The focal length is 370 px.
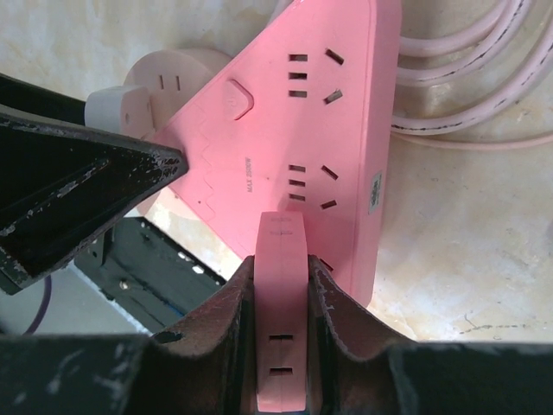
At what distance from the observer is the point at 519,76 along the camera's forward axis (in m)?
0.146

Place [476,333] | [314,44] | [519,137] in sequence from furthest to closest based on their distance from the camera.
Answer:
1. [476,333]
2. [519,137]
3. [314,44]

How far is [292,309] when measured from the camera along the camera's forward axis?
0.364ft

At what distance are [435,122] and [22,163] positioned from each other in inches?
6.64

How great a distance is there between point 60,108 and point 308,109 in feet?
0.454

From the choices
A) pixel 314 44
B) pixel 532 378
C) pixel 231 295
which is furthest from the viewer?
pixel 314 44

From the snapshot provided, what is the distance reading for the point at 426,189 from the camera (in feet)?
0.599

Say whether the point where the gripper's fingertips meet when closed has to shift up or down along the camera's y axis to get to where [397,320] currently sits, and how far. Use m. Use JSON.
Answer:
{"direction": "down", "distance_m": 0.046}

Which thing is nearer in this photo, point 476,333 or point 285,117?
point 285,117

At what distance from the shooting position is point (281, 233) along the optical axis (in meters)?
0.131

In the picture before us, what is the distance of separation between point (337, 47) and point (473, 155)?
0.281 ft

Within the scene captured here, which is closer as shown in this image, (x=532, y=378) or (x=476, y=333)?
(x=532, y=378)

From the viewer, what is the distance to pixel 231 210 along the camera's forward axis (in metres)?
0.177

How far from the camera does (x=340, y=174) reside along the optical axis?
142mm

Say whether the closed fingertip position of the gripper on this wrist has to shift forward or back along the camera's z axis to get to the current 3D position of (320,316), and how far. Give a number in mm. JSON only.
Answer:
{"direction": "back", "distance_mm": 62}

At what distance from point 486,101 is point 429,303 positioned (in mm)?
110

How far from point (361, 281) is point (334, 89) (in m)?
0.080

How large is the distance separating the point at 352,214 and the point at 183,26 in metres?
0.162

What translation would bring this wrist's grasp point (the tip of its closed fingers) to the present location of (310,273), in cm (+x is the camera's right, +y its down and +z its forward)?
(0.8, 0.0, -2.9)

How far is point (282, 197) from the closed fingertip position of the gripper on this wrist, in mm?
28

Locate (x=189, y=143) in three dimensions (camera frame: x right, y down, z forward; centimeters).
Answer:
(-4.0, -3.0, 17.5)

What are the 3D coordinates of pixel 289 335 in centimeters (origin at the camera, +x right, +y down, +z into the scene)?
(0.4, 3.9, 11.3)

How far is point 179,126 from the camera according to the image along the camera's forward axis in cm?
17.4

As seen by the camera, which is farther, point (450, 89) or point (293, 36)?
point (450, 89)

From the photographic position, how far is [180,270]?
1.024 ft

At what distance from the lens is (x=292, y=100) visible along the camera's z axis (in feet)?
0.463

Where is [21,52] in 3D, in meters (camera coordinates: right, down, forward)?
(-0.216, -0.132, 0.325)
